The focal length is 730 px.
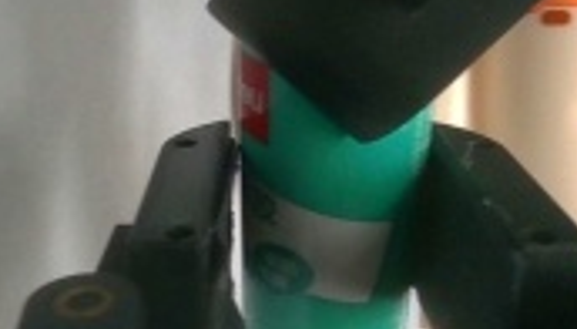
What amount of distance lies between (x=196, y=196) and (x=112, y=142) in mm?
75

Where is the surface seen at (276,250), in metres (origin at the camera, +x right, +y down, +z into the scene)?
(-0.002, 0.010, 0.089)

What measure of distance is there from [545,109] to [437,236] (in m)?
0.092

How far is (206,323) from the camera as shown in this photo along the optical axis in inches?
2.82

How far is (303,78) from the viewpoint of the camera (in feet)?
0.201

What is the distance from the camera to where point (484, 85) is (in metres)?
0.175

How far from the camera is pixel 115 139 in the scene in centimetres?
15.2

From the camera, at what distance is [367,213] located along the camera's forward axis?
8.4 cm

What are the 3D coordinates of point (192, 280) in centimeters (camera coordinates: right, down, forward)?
(-0.9, 1.1, 7.1)

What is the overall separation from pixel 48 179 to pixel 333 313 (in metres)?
0.069

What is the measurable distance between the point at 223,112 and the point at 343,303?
0.378ft

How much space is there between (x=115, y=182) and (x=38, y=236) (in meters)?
0.025

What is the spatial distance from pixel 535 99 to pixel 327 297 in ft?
0.326

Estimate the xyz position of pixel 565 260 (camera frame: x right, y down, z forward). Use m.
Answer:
(0.025, 0.009, 0.068)

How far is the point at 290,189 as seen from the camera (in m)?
0.084

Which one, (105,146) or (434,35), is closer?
(434,35)

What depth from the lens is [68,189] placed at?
0.457ft

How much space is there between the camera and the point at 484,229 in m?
0.075

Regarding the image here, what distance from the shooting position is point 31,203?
0.427ft
